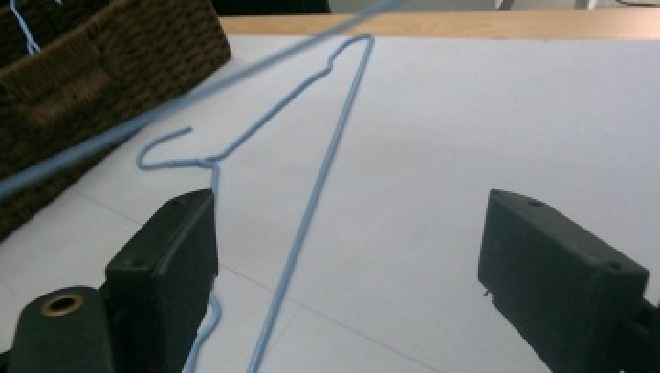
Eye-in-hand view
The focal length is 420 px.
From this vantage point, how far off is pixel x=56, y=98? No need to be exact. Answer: 355 millimetres
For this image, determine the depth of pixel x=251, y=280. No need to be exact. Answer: 249 millimetres
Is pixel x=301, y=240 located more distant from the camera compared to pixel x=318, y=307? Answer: yes
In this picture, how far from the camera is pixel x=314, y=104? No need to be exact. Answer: 379 millimetres
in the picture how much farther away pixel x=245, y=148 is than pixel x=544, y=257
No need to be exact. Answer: 273 millimetres
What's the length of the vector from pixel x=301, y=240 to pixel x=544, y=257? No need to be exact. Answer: 192 millimetres
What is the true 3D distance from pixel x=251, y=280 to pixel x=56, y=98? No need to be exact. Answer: 258 millimetres
